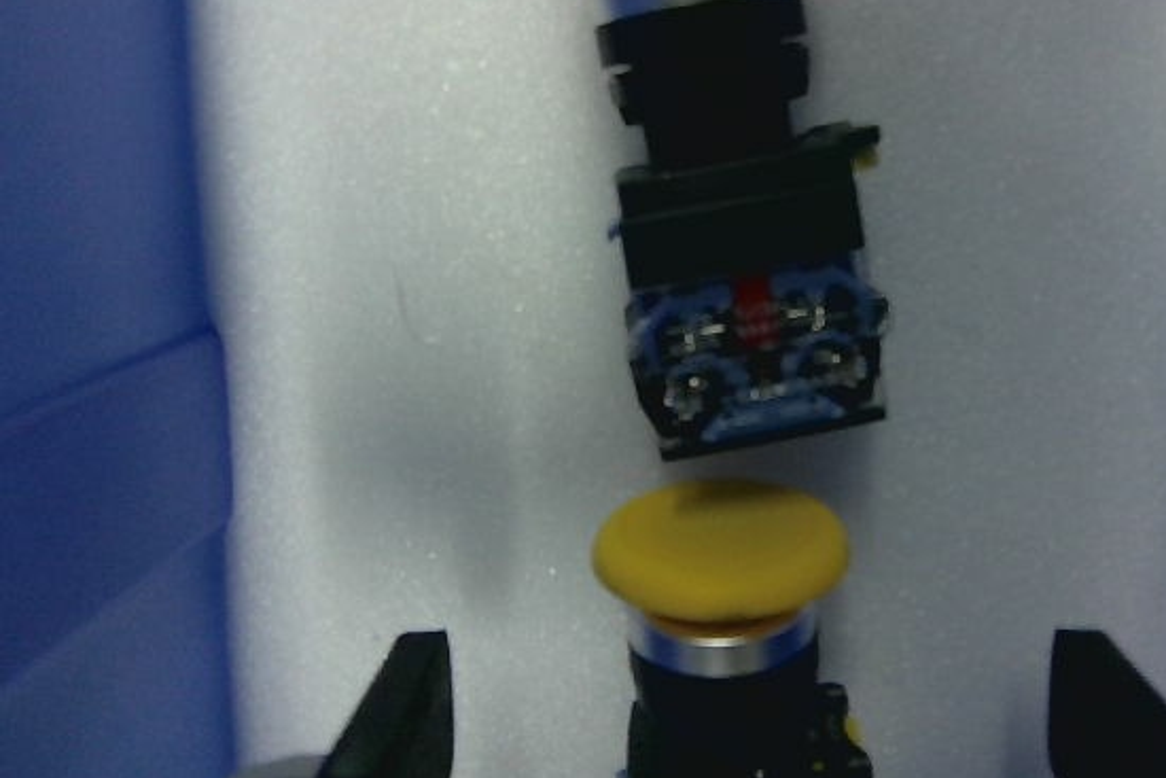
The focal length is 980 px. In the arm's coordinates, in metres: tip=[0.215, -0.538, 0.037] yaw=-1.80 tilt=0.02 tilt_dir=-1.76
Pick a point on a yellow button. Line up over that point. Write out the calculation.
Yellow button: at (728, 550)
Spot straight below the gripper: (760, 651)
Gap right in the image ≈ -0.005 m
Gap up in the image ≈ 0.022 m
Image right, in the arm's axes = (cos(yaw), sin(yaw)) = (cos(-1.80), sin(-1.80)) = (-0.227, -0.974)
Image up, in the arm's axes = (-sin(yaw), cos(yaw)) = (0.974, -0.227)
Move = gap right × image right + gap up × image up = -0.005 × (-0.227, -0.974) + 0.022 × (0.974, -0.227) = (0.023, 0.000) m
New position = tip + move = (0.215, -0.538) + (0.023, 0.000) = (0.238, -0.538) m
Length of the move = √(0.023² + 0.000²) = 0.023 m
Lined up already (within 0.02 m)? 0.023 ≥ 0.02, so no
